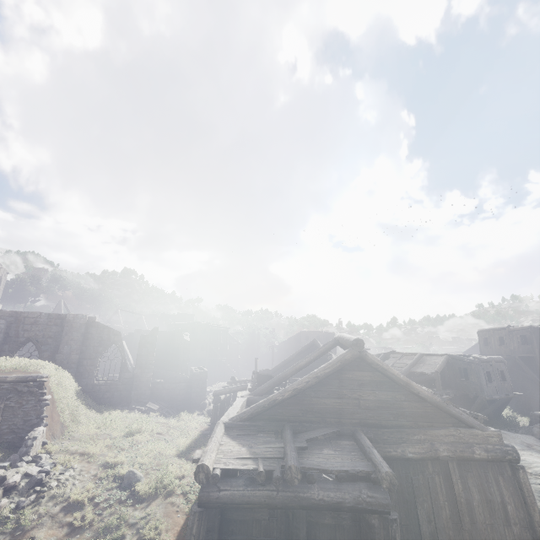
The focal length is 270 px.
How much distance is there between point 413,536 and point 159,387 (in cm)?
2024

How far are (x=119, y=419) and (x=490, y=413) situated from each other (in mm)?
29931

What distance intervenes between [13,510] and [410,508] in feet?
40.8

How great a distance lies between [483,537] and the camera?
7.74 metres

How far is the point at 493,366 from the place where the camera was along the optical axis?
77.3ft

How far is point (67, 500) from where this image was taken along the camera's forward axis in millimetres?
9359

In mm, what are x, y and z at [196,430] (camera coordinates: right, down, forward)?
(-4892, 10651, 17891)

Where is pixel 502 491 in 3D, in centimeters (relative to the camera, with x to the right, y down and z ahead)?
(695, 662, 807)

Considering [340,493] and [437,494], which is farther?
[437,494]

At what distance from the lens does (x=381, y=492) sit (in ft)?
21.1

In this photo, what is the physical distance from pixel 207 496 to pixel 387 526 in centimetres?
422

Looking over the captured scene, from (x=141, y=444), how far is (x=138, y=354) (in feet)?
29.6

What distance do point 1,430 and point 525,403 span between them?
139ft

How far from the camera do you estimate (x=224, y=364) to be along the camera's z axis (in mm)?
50875

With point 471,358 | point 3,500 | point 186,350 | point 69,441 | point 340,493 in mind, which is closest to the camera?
point 340,493

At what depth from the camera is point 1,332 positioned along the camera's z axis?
1869 centimetres

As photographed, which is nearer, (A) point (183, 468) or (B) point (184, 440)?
(A) point (183, 468)

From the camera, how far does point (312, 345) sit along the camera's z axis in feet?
74.6

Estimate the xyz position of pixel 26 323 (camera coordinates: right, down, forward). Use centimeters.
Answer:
(-1772, 390, 1966)

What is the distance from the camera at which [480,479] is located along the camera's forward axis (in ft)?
26.9

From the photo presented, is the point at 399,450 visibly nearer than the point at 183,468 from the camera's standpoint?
Yes

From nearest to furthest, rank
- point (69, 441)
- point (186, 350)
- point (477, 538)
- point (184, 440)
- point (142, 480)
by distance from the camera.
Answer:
point (477, 538) → point (142, 480) → point (69, 441) → point (184, 440) → point (186, 350)

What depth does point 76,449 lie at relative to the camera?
1249 centimetres
